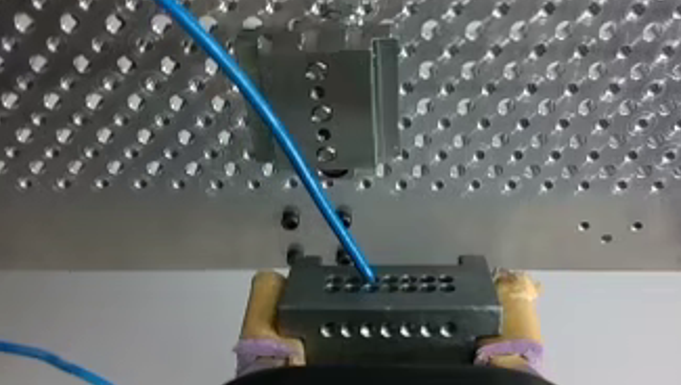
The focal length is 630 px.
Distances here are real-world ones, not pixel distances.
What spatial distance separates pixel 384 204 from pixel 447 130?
5.9cm

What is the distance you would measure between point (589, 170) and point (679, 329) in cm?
16.6

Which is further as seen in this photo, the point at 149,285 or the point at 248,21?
the point at 149,285

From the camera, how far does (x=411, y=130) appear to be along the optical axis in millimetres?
321

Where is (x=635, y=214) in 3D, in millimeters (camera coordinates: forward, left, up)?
(355, -171, -13)

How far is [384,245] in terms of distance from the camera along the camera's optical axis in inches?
14.72

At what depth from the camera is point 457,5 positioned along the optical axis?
279mm

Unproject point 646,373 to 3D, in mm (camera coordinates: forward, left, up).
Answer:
(447, -223, -132)

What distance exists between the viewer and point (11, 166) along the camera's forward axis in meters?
0.342

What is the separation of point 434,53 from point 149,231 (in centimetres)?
19.1

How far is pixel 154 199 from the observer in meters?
0.355

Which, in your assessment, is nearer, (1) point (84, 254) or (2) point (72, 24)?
(2) point (72, 24)

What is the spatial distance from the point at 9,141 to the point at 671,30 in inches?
12.83

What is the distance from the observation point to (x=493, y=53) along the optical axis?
29.3 cm

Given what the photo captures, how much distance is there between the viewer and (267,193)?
35.1 centimetres

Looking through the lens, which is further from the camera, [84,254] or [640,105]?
[84,254]

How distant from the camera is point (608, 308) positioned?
0.406 m

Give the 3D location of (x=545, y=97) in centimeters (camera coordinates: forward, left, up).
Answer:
(30.7, -10.2, 4.7)

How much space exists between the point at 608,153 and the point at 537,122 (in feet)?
0.152

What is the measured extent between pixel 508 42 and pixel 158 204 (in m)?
0.205

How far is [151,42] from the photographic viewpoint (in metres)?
0.296
